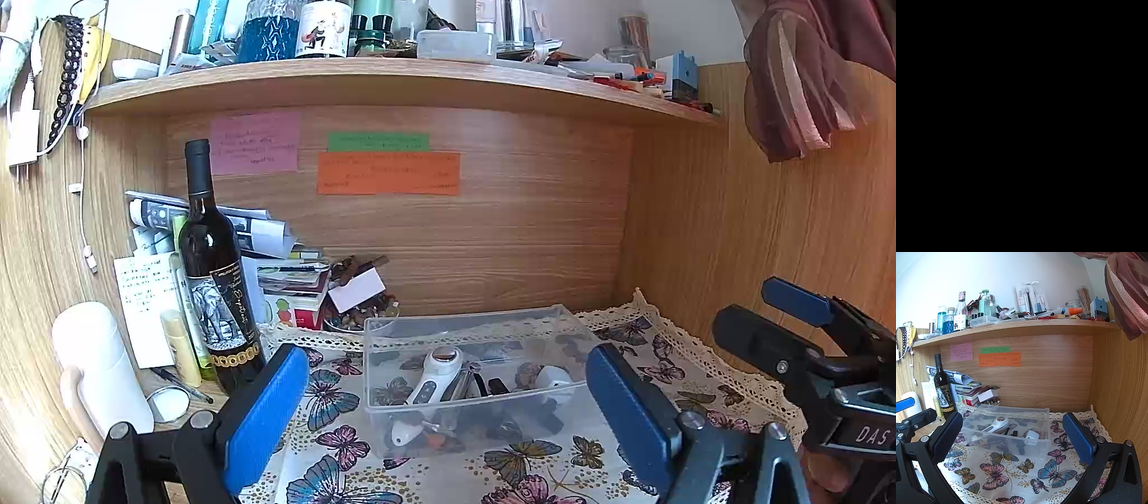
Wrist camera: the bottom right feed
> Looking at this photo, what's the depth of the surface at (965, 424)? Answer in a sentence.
Looking through the camera, the surface at (965, 424) is about 319 mm away.
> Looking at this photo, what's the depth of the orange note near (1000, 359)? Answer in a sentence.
Looking through the camera, the orange note near (1000, 359) is about 521 mm away.
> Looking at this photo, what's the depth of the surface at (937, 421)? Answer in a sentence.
Looking through the camera, the surface at (937, 421) is about 413 mm away.
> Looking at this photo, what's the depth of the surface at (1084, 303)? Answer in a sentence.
Looking through the camera, the surface at (1084, 303) is about 333 mm away.
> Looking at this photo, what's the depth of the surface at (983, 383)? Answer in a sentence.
Looking through the camera, the surface at (983, 383) is about 564 mm away.
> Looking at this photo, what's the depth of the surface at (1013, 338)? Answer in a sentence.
Looking through the camera, the surface at (1013, 338) is about 486 mm away.
